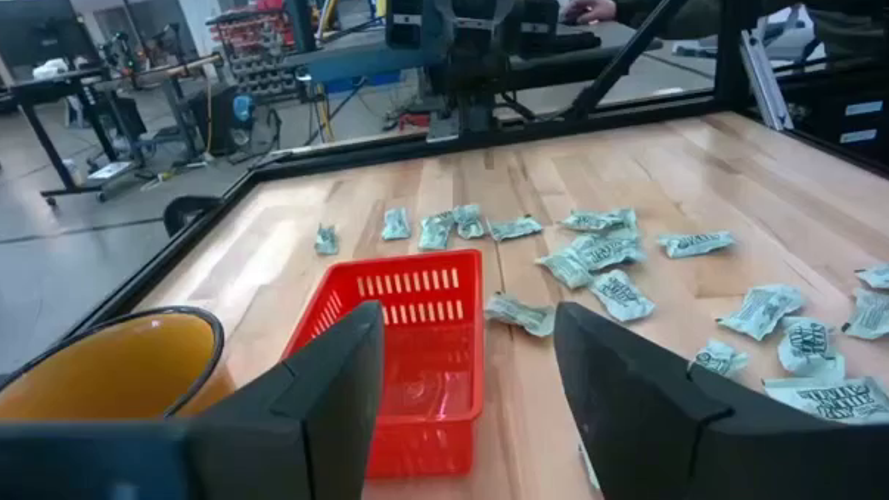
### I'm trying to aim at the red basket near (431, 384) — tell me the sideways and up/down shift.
left by 0.9 centimetres, down by 10.3 centimetres

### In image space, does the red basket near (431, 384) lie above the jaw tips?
no

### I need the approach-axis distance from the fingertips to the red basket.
11.4 centimetres

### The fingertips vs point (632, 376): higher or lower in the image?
higher

